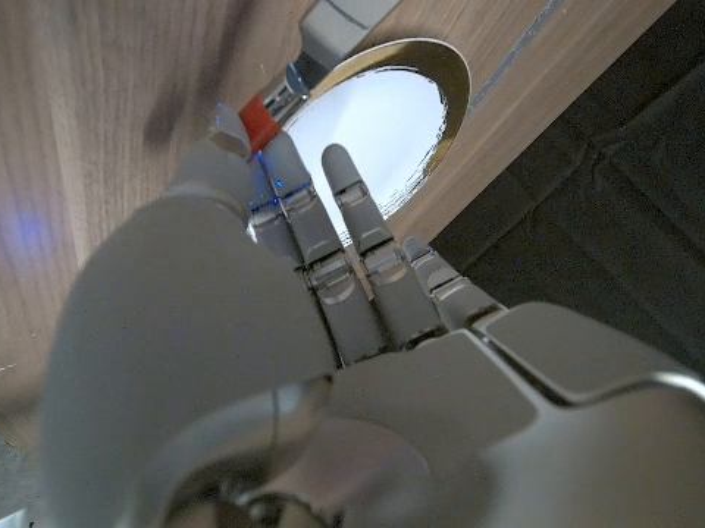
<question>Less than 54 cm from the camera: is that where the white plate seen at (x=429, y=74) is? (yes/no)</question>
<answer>Yes</answer>
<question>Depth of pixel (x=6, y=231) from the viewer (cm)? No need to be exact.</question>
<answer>18 cm</answer>
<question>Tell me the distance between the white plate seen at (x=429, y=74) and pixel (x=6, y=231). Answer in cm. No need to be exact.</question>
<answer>31 cm</answer>
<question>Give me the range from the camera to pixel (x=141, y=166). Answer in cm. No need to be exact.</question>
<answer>20 cm</answer>
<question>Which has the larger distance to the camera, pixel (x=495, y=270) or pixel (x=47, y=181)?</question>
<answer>Pixel (x=495, y=270)</answer>
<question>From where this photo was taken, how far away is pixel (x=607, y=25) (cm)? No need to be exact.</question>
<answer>39 cm</answer>
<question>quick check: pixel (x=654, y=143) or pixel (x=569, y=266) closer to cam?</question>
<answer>Pixel (x=654, y=143)</answer>
